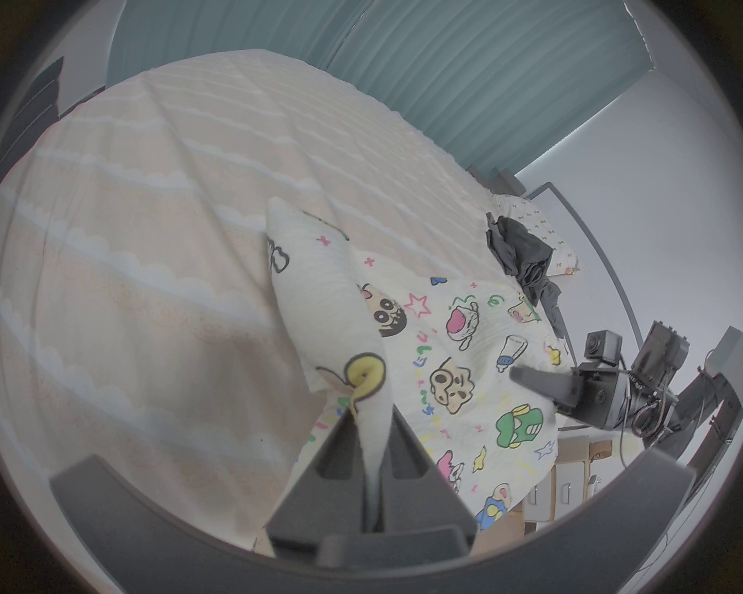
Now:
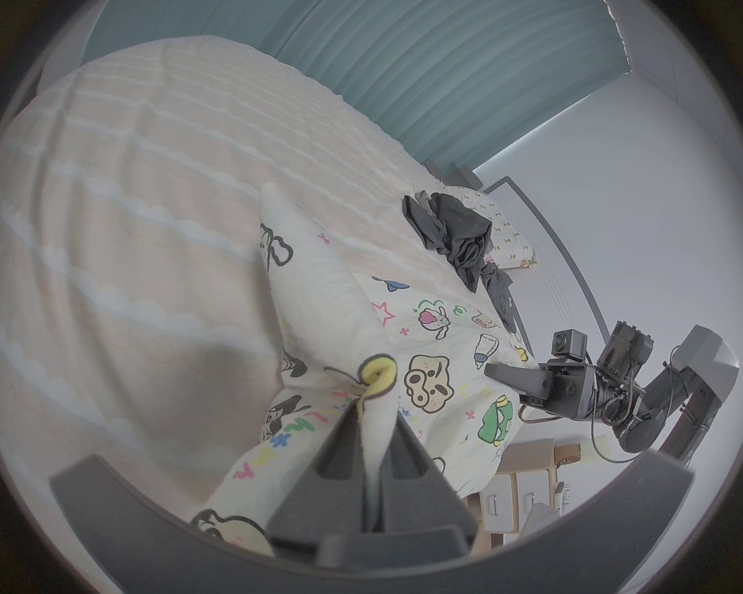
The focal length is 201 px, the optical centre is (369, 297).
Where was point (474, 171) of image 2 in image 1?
[516, 175]
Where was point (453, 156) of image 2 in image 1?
[496, 160]
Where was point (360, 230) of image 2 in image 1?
[478, 273]
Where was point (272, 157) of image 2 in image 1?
[419, 214]
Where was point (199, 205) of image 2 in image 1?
[415, 273]
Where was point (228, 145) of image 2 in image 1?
[393, 205]
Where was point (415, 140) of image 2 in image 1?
[461, 148]
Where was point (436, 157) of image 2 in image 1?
[480, 163]
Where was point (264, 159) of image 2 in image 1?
[417, 218]
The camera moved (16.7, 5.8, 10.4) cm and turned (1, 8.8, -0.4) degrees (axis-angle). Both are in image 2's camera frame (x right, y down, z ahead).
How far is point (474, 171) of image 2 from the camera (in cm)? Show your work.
Match in image 1: (516, 175)
Lens distortion: too large to triangulate
Depth ≈ 148.1 cm
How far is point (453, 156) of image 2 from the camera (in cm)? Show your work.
Match in image 1: (496, 160)
Lens distortion: too large to triangulate
Depth ≈ 143.7 cm
